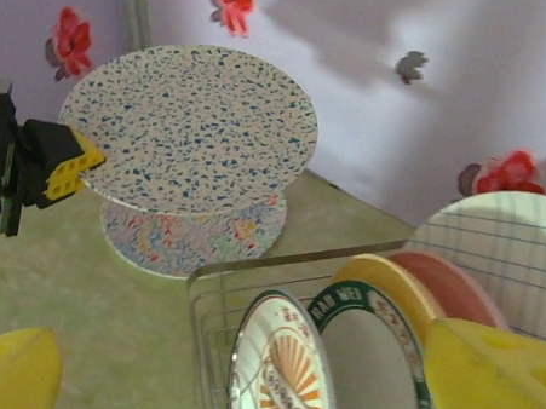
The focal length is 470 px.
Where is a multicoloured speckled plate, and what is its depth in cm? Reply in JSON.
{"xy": [194, 228], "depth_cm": 62.2}
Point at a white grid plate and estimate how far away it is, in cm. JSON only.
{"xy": [533, 246], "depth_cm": 36.2}
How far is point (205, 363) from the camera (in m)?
0.487
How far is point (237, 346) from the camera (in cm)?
43.8
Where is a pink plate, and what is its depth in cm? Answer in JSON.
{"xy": [454, 276], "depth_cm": 33.6}
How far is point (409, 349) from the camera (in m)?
0.329
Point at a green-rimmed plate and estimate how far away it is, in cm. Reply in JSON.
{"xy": [375, 367], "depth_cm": 36.4}
